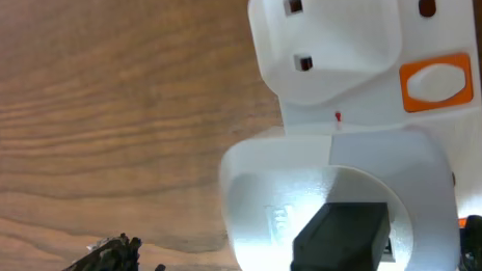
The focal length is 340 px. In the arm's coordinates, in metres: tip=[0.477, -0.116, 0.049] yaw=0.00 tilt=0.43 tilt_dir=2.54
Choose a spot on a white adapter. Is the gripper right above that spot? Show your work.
White adapter: pixel (360, 10)
Where the gripper would land: (289, 248)
Gap right in the image ≈ 0.014 m
Gap up in the image ≈ 0.070 m
Image right, in the arm's axes = (cos(yaw), sin(yaw)) = (cos(0.00), sin(0.00)) = (1.000, 0.000)
Image up, in the arm's axes = (-sin(yaw), cos(yaw)) = (0.000, 1.000)
Move = gap right * image right + gap up * image up = 0.014 * (1.000, 0.000) + 0.070 * (0.000, 1.000) = (0.014, 0.070) m
New position = tip + move = (0.477, -0.116) + (0.014, 0.070) = (0.491, -0.046) m
Length of the move = sqrt(0.014^2 + 0.070^2) = 0.071 m
Lined up (within 0.02 m)? 0.071 >= 0.02, so no
